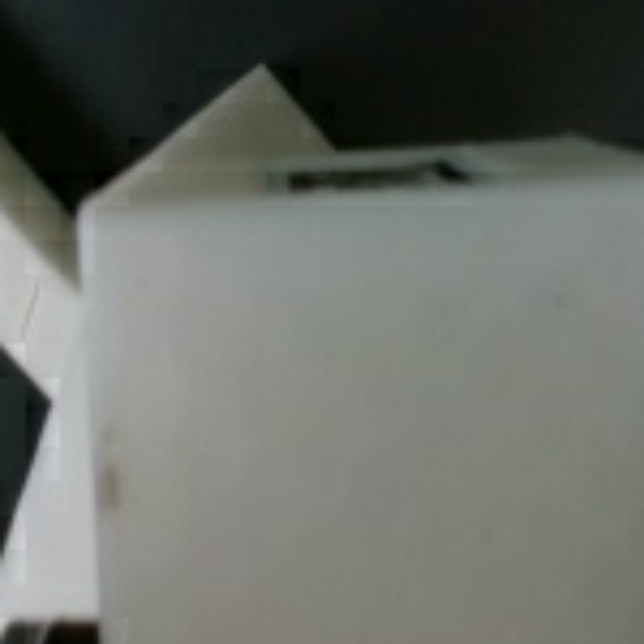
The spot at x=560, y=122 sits 22.0 centimetres from the camera.
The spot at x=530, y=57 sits 21.8 centimetres from the camera.
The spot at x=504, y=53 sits 21.8 centimetres from the camera.
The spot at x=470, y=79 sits 22.0 centimetres from the camera.
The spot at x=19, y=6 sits 22.0 centimetres from the camera.
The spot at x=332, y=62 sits 22.0 centimetres from the camera.
